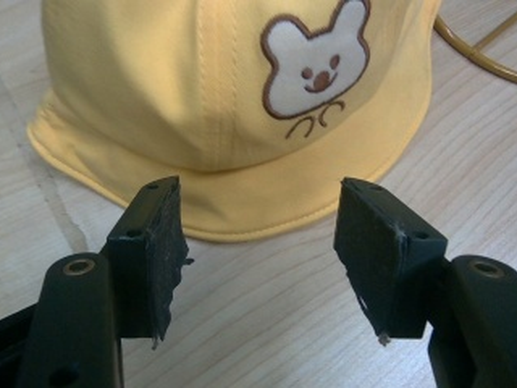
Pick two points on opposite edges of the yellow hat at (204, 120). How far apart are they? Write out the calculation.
True size ~ 20.8 cm
Opposite edges: (34, 120), (420, 120)
Apparent size = 420 - 34 = 386 px
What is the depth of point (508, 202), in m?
0.18
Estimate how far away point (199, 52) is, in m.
0.12
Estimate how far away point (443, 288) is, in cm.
7.2
